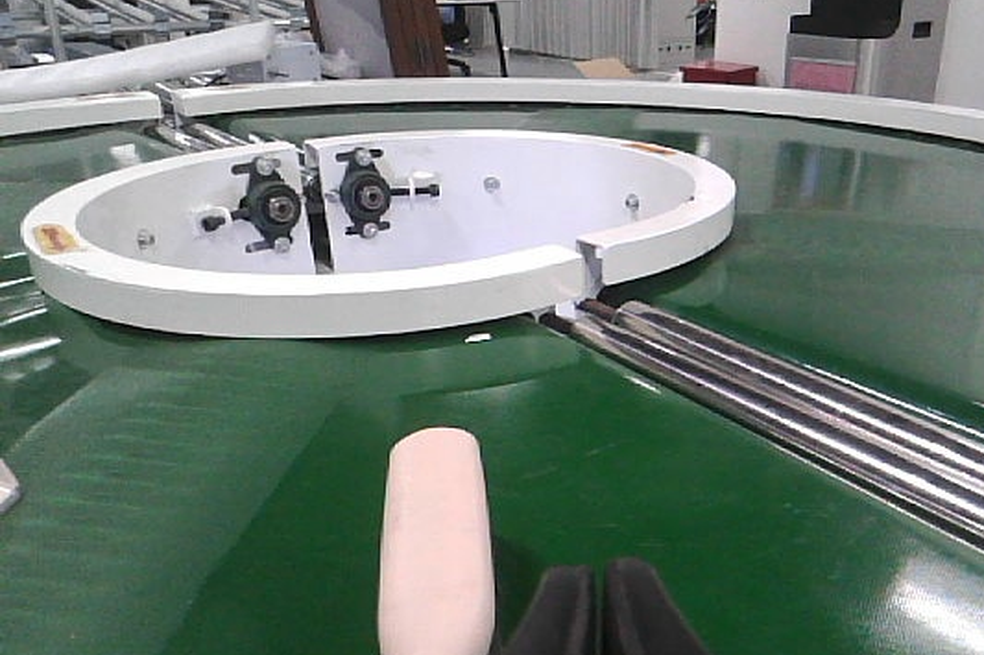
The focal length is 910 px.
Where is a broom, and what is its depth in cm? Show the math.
Location: (434, 580)
Endpoints: (377, 610), (493, 615)
Size in the image = sqrt((493 - 377)^2 + (615 - 610)^2) = 116 px
True size: about 4.1 cm
Depth = focal length * true size / size in the image = 910 * 4.1 / 116 = 32.2 cm
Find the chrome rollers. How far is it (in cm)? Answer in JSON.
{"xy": [887, 452], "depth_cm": 50.4}
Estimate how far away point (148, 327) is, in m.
0.631
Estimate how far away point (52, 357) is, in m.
0.612
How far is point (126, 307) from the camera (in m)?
0.631
